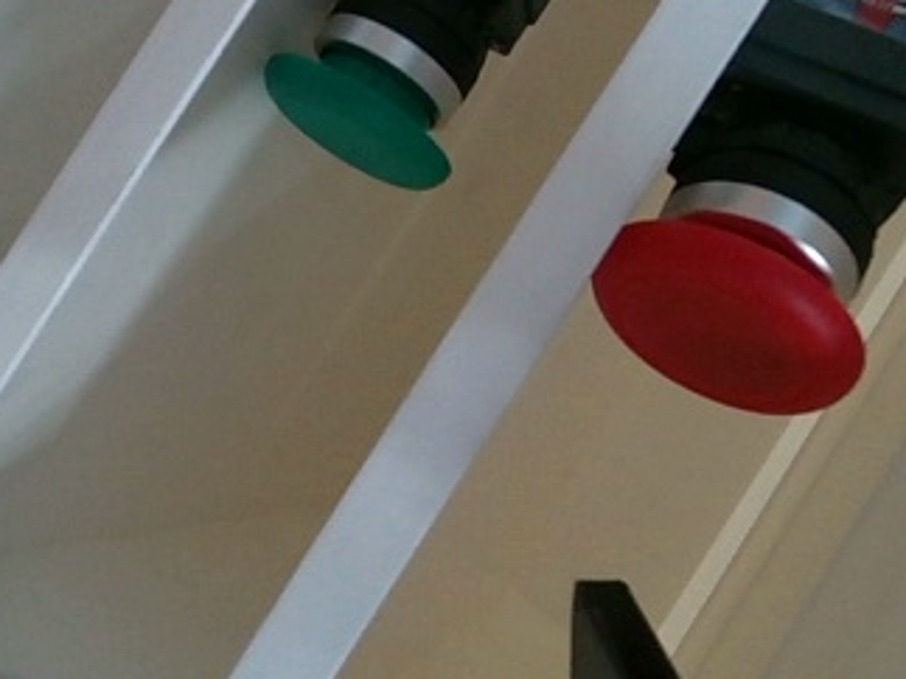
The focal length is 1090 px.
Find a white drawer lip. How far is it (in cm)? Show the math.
Location: (506, 335)
Endpoints: (559, 163), (632, 210)
Apparent span = sqrt((632 - 559)^2 + (210 - 163)^2) = 87 px
True span: about 1.1 cm
Depth = focal length * true span / apparent span = 1090 * 1.1 / 87 = 13.8 cm
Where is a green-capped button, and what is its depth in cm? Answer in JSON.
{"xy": [391, 93], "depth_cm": 18.8}
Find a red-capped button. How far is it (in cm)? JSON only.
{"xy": [747, 287], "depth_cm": 14.0}
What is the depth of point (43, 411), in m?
0.183
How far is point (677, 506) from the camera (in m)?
0.400
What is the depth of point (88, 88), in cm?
25.0
